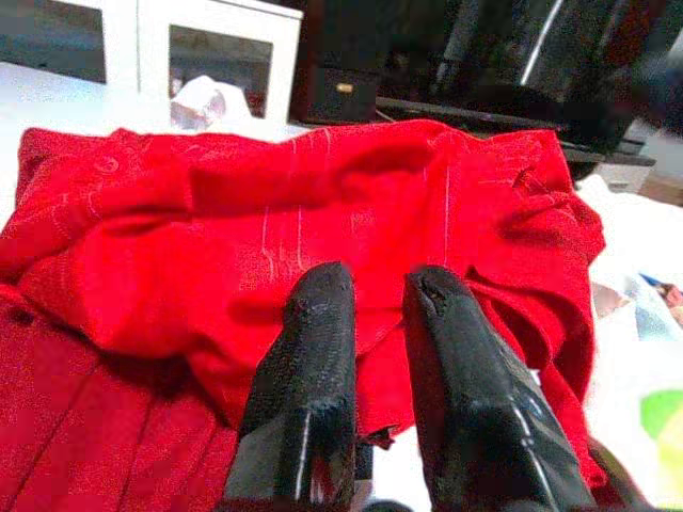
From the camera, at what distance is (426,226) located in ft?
0.622

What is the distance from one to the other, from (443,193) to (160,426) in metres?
0.148

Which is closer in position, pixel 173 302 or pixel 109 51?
pixel 173 302

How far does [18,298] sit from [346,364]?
0.152 meters

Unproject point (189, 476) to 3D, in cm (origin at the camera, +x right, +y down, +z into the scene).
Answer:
(-4.8, 6.8, 13.4)

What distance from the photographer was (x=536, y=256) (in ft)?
0.657

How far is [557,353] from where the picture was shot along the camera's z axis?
18.3cm

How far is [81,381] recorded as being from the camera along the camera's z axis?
14.8 cm

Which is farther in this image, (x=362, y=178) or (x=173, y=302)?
(x=362, y=178)

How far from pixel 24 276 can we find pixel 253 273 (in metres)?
0.088

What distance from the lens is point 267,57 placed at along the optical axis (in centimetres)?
109.0

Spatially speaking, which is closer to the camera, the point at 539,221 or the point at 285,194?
the point at 285,194

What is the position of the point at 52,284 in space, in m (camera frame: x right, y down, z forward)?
(-0.099, 0.009, 0.145)

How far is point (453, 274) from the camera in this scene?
8.7cm

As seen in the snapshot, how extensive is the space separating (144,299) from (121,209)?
3.6cm

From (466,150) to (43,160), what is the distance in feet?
0.779

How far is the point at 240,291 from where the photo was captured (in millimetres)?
139

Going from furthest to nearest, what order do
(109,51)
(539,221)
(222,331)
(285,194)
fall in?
(109,51), (539,221), (285,194), (222,331)

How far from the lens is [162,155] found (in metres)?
0.204

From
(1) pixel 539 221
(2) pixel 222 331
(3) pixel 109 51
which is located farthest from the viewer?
(3) pixel 109 51

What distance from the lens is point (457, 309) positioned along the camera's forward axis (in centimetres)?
7.4

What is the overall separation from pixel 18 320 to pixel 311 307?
0.490 feet

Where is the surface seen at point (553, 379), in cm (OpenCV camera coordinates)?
(8.4, 4.9, 17.5)
